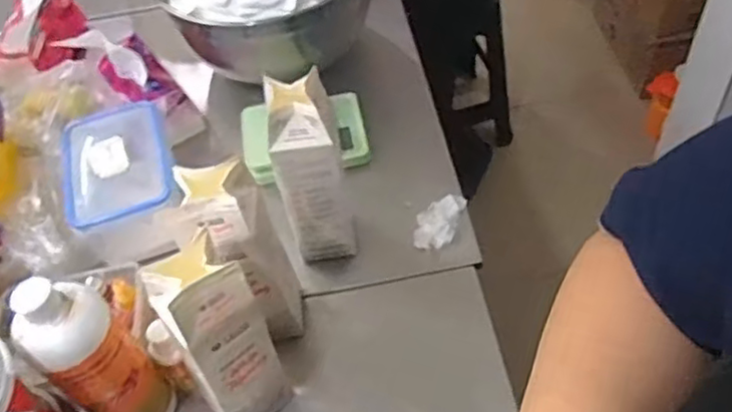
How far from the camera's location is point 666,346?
1.088 feet

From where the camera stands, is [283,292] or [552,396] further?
[283,292]

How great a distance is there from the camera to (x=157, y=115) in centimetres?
93.4

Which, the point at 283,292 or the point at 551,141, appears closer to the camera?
the point at 283,292

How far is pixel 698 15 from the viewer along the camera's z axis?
169.9 cm

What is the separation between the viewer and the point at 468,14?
1683mm

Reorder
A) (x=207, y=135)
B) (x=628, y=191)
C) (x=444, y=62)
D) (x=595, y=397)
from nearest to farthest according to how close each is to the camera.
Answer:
(x=595, y=397) < (x=628, y=191) < (x=207, y=135) < (x=444, y=62)

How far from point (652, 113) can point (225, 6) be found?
126.8 centimetres

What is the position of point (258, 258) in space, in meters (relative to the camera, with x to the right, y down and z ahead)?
(-0.106, 0.051, 0.665)

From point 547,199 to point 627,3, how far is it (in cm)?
61.9

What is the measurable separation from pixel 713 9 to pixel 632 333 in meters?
1.57

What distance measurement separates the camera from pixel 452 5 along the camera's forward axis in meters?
1.65

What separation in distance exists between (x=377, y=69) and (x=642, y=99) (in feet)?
3.52

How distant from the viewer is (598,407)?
311mm

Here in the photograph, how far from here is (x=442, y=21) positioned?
170.7 centimetres

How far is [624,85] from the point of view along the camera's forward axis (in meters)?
1.97

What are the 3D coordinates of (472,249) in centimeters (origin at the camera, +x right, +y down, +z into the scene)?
(13.3, 5.4, 83.8)

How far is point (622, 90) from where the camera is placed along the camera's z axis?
1.96 metres

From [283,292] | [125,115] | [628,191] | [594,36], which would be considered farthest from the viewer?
[594,36]

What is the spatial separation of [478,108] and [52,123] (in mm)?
1198

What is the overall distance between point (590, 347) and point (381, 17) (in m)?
0.88

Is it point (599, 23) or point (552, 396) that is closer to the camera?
point (552, 396)

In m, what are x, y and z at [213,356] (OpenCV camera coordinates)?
(-0.134, 0.132, 0.595)
